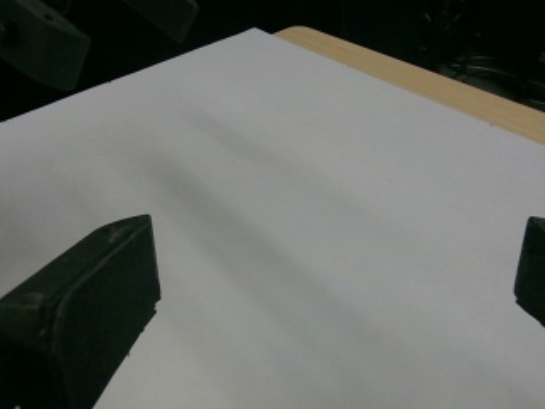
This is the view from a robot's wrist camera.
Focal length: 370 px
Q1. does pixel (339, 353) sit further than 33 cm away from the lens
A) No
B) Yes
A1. A)

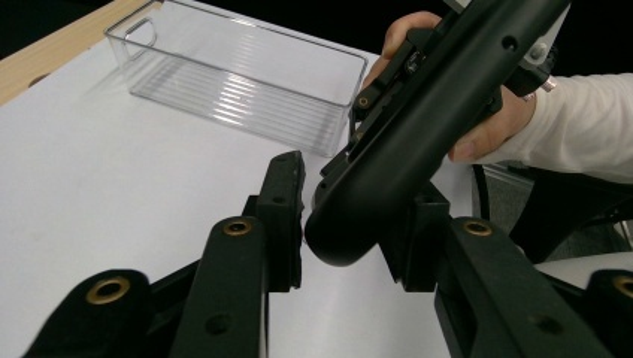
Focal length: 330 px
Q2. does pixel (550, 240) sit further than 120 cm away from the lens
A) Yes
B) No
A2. B)

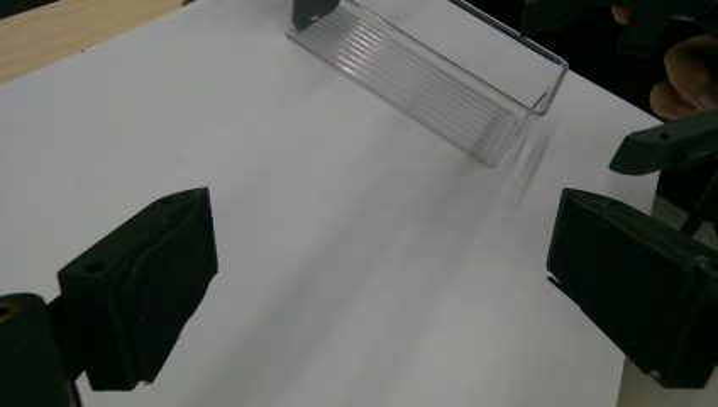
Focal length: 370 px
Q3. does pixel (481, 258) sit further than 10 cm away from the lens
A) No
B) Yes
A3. B)

